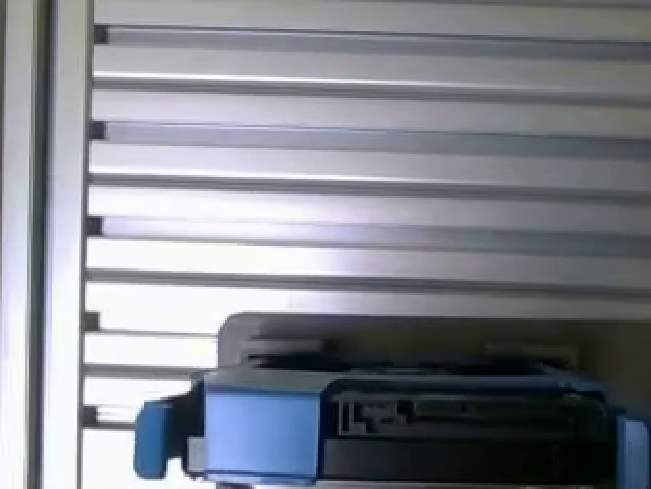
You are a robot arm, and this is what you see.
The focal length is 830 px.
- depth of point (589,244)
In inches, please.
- 13.1 inches
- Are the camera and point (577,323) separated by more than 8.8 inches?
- Yep
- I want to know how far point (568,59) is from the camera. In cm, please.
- 33.9 centimetres
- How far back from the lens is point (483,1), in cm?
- 34.6 centimetres
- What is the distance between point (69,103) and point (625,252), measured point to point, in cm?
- 23.7 centimetres
